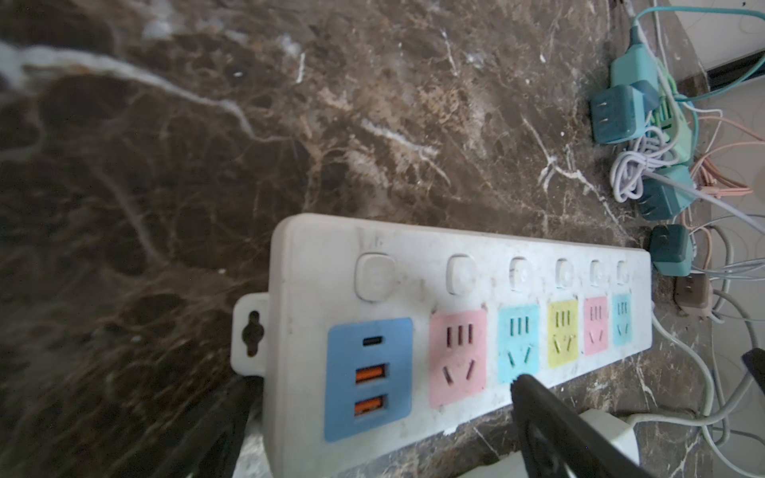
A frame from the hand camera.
- how far should the hand go to the side and up or down to be in front of the long power strip at (405,317)
A rough figure will do.
- 10mm right / 20mm up
- How far is the teal plug at (670,247) from my fingertips?
A) 251mm
B) 384mm
C) 164mm
- B)
- What is the projected distance from the fingertips to the long power strip at (405,317) along the approach direction? A rough figure will do.
- 14mm
